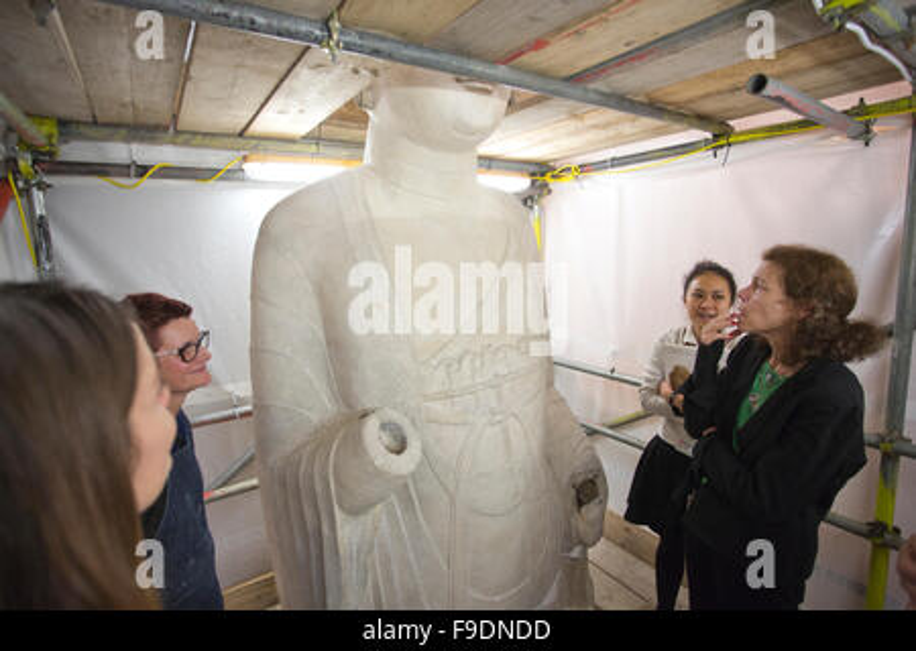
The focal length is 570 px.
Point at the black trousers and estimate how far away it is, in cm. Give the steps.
Position in the image: (731, 582)
Opposite edges: (687, 566), (796, 609)
Span in the image = √((796 - 687)² + (609 - 566)²) = 117 px
Actual span ≈ 41.9 cm
Depth = focal length × actual span / span in the image = 570 × 41.9 / 117 = 204.1 cm
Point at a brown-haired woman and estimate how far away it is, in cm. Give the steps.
Position in the image: (772, 430)
Opposite edges: (735, 605), (813, 251)
Span in the image = √((813 - 735)² + (605 - 251)²) = 362 px
Actual span ≈ 122.2 cm
Depth = focal length × actual span / span in the image = 570 × 122.2 / 362 = 192.4 cm
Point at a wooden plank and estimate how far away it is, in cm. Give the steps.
Position in the image: (711, 98)
Opposite edges: (487, 151), (878, 57)
Span in the image = √((878 - 487)² + (151 - 57)²) = 402 px
Actual span ≈ 144.1 cm
Depth = focal length × actual span / span in the image = 570 × 144.1 / 402 = 204.3 cm
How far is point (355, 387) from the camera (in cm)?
150.4
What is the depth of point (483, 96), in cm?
156.2
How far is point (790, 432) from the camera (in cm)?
181.0
